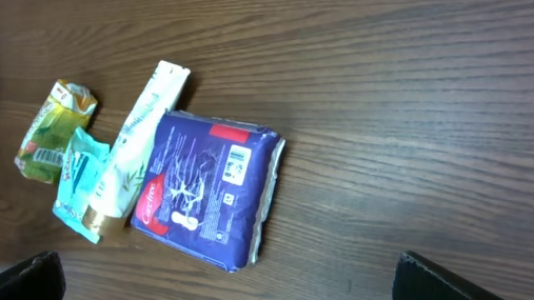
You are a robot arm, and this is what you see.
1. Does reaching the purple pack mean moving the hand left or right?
left
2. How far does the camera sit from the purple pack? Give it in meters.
0.307
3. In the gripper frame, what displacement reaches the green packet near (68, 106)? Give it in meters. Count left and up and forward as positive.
0.200, -0.064, 0.335
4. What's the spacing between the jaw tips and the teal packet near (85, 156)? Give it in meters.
0.374
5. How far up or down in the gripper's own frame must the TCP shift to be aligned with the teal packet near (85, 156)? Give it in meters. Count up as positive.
-0.119
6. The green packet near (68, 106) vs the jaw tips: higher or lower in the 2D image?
higher
